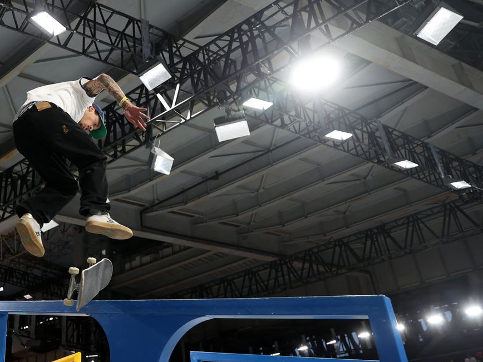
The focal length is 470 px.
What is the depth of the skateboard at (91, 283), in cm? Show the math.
Edge pixels: (63, 303), (109, 259)
Real size ~ 31.4 cm
Apparent size = sqrt((109 - 63)**2 + (303 - 259)**2) = 64 px
Distance = focal length * real size / apparent size = 470 * 31.4 / 64 = 230.6 cm
